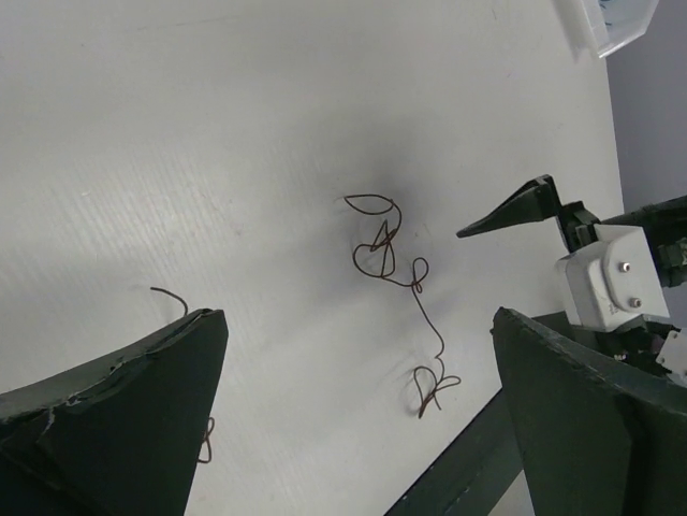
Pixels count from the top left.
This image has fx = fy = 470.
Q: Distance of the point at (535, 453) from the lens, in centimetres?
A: 11 cm
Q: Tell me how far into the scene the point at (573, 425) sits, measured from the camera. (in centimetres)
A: 9 cm
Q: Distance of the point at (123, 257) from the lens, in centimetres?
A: 28 cm
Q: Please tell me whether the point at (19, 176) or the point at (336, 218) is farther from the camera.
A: The point at (336, 218)
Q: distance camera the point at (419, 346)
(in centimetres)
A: 45 cm
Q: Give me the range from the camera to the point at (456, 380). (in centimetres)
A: 49 cm
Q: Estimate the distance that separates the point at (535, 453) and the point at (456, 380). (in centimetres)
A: 40 cm
